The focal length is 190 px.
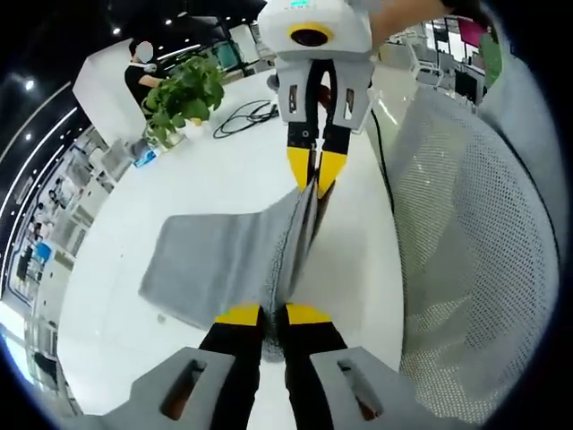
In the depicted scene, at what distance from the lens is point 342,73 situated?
4.49 inches

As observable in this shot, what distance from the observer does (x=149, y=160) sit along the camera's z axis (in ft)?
2.340

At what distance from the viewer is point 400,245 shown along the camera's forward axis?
0.219 metres

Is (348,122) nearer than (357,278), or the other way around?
(348,122)

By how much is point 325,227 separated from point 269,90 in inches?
32.94

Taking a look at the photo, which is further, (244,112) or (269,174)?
(244,112)

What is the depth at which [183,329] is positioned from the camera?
0.222m

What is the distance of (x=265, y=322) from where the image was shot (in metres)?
0.104

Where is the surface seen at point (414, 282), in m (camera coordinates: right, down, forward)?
(0.163, 0.077, 0.177)

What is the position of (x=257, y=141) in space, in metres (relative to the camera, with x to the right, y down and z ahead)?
(-0.058, -0.198, 0.464)

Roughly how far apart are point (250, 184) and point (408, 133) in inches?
11.97

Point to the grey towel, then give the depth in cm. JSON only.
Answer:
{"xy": [228, 260], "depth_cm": 27.3}

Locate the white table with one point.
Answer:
[116, 304]

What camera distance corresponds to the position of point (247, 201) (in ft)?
1.111

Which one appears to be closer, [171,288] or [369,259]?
[369,259]

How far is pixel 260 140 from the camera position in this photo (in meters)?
0.465

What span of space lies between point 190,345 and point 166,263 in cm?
16.2

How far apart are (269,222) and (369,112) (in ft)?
0.685

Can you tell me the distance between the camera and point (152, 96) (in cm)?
48.6
